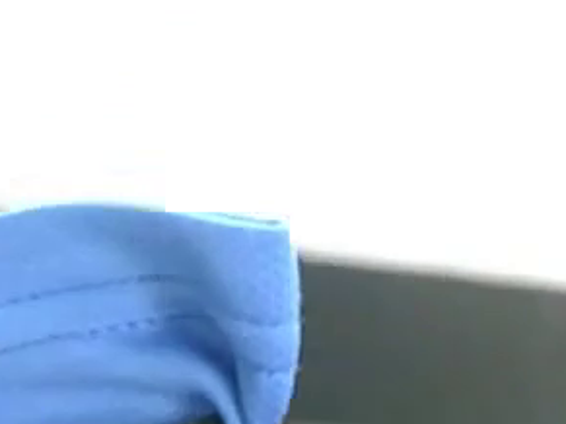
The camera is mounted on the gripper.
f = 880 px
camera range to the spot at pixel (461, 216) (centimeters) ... 56.2
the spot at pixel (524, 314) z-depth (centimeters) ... 51.0
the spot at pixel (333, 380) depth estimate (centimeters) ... 44.7
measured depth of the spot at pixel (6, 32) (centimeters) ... 47.9
